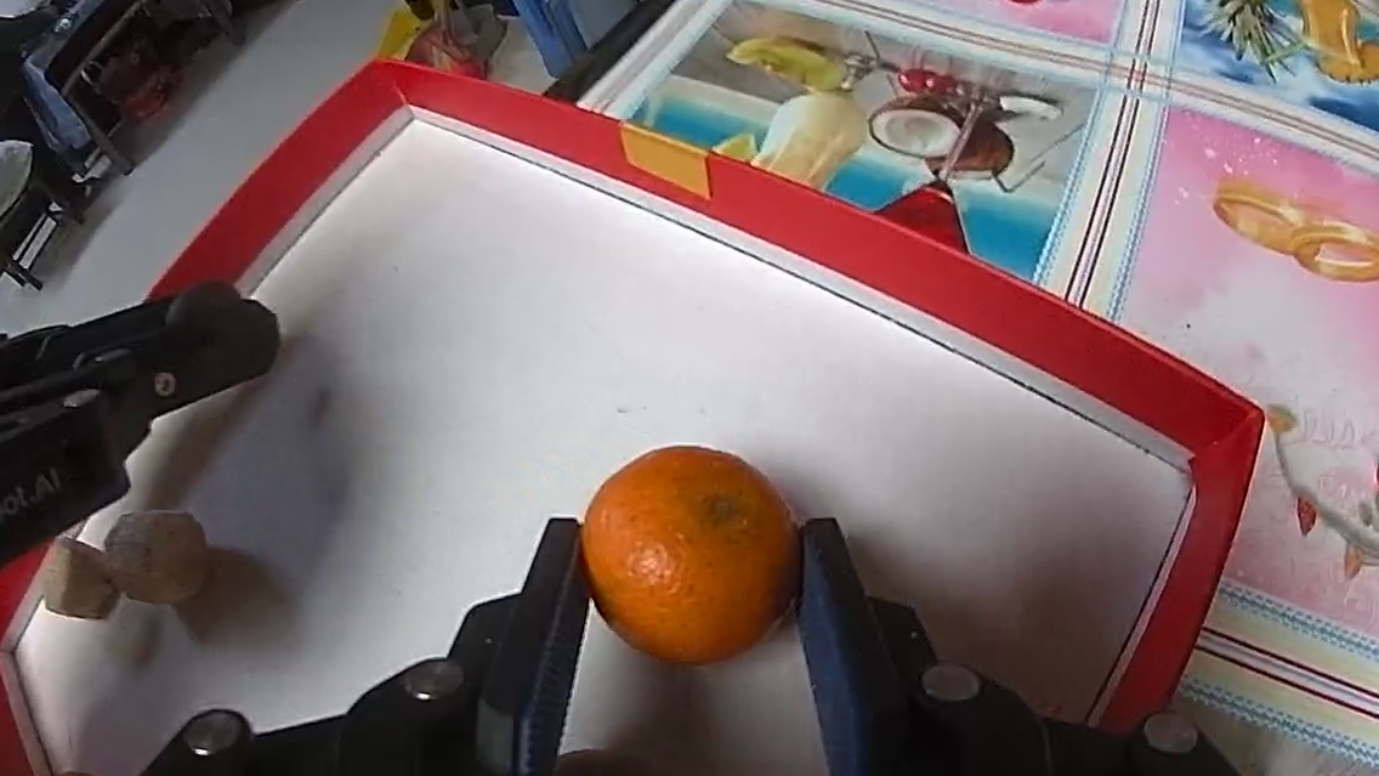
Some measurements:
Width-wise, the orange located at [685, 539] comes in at 3.2 cm.
